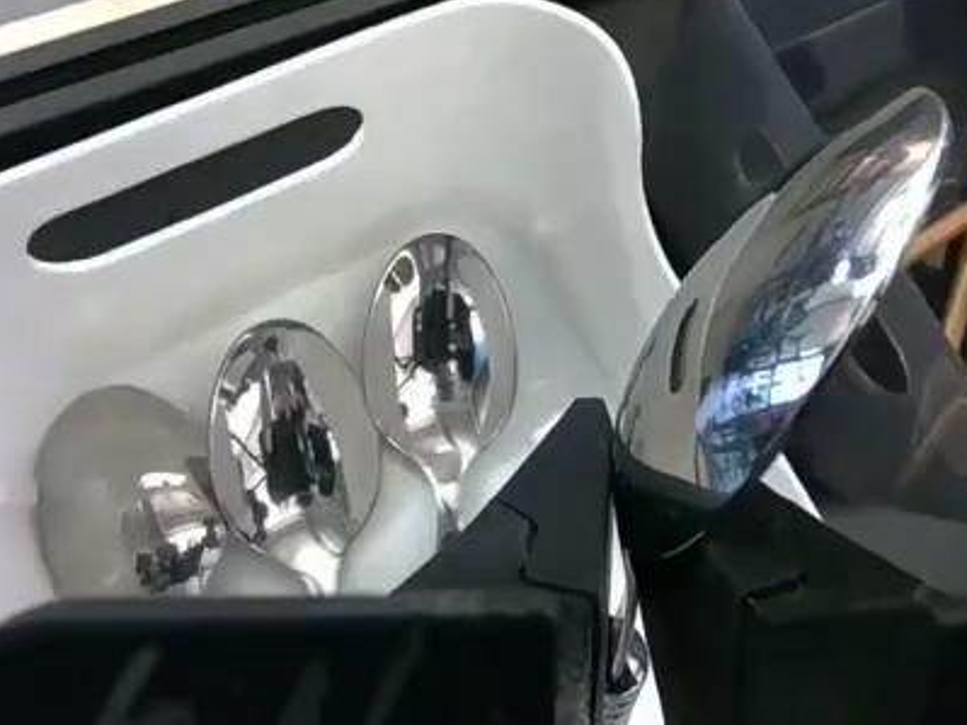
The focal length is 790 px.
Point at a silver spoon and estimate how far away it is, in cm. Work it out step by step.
Pixel: (437, 357)
Edge pixels: (367, 394), (514, 378)
Span in pixels = sqrt((514 - 367)^2 + (394 - 378)^2) = 148 px
True span: about 2.9 cm
Depth = focal length * true span / span in pixels = 790 * 2.9 / 148 = 15.5 cm
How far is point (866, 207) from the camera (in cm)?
7.5
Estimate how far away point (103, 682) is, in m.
0.04
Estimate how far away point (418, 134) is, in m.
0.14
